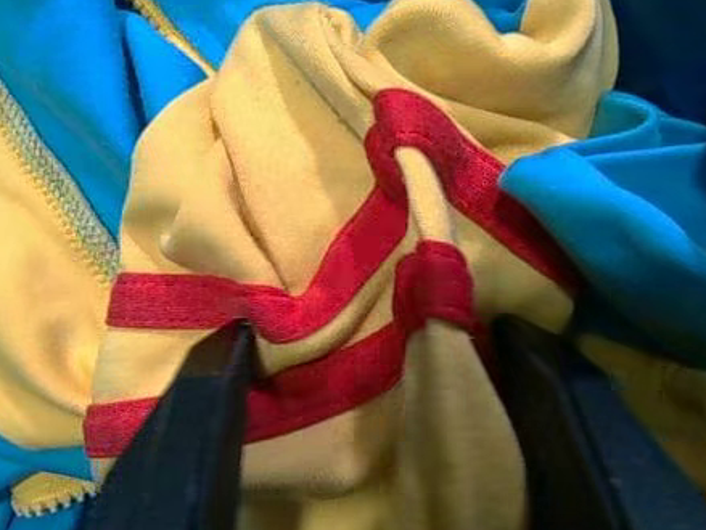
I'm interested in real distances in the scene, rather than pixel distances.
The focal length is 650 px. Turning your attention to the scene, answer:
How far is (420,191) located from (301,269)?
0.025 metres

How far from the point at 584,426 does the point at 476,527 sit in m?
0.019

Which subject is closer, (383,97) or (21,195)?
(383,97)

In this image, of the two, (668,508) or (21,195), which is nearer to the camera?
(668,508)

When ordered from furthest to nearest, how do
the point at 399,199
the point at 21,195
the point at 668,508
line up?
the point at 21,195
the point at 399,199
the point at 668,508

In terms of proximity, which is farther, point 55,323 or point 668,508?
point 55,323

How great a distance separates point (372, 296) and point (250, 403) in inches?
1.07

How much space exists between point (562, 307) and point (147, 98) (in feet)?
0.274

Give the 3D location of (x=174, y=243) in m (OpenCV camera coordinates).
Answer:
(-0.030, -0.004, 0.107)

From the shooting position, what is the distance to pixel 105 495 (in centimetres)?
7.1

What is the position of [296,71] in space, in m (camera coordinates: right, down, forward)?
(-0.010, -0.033, 0.108)

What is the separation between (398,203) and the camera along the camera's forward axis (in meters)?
0.099

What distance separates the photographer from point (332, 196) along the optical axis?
0.105m

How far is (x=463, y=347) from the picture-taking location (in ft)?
0.285

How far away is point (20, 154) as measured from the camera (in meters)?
0.124

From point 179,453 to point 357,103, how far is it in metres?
0.059

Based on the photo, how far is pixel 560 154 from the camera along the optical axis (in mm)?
97

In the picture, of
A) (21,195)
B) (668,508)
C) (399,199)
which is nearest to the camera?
(668,508)

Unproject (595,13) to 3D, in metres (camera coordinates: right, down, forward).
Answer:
(0.040, -0.042, 0.111)

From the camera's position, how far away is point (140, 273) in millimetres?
110

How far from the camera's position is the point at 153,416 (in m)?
0.081

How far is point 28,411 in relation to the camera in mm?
117

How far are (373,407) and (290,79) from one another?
5.5 centimetres
